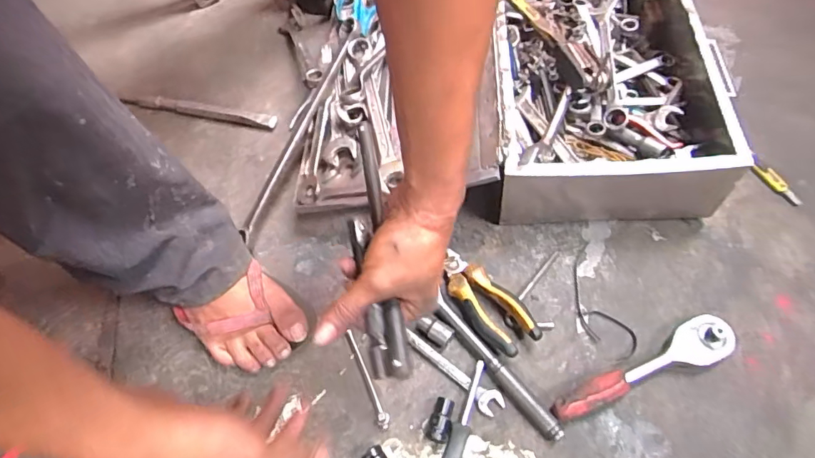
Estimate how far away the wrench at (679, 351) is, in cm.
50.5
